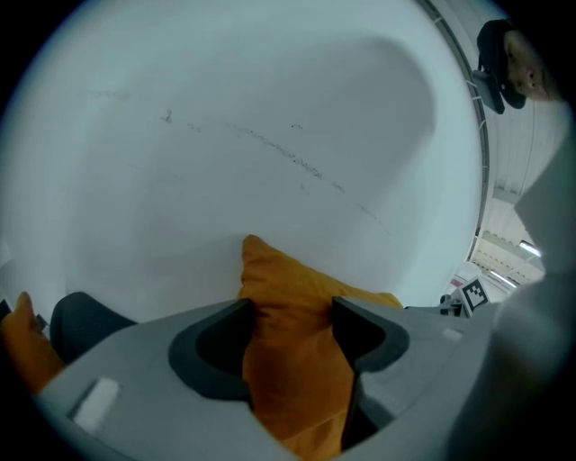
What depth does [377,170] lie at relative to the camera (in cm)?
13.8

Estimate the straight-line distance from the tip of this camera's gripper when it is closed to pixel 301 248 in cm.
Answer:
4.1

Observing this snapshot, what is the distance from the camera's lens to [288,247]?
0.123 m

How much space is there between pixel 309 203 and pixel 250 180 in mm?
54

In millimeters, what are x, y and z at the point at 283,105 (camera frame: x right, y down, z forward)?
(-4, -106, 90)

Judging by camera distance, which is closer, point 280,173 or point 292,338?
point 292,338

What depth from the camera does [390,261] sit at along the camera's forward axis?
0.643 ft

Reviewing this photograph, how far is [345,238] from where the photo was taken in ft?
0.472

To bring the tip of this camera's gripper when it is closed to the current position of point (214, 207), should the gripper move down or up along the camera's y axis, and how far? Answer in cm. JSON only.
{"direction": "up", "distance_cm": 7.2}

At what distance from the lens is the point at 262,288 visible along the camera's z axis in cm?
8.8

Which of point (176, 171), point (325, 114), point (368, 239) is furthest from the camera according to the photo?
point (368, 239)

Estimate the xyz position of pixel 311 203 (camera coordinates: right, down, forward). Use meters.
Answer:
(0.021, -0.026, 0.120)

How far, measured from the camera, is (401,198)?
0.554 ft

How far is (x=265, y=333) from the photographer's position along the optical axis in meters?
0.083

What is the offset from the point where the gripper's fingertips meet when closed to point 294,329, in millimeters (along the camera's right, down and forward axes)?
(-4, 16, -26)

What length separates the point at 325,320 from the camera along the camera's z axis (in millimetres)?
88

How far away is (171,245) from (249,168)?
0.287 ft

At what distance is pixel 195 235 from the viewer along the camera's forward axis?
0.307 feet

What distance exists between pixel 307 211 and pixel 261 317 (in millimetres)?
94

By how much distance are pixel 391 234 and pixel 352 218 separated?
9.4 cm

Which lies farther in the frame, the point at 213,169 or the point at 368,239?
the point at 368,239

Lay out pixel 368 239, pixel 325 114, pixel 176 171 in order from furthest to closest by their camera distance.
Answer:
1. pixel 368 239
2. pixel 325 114
3. pixel 176 171

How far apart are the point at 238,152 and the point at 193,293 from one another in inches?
4.99

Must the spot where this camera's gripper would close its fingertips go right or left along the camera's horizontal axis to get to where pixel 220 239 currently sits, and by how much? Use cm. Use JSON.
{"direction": "left", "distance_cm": 6.3}

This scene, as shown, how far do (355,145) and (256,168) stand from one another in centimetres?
10.6

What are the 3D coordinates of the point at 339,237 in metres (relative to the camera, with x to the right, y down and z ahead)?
(0.055, 0.006, 0.141)
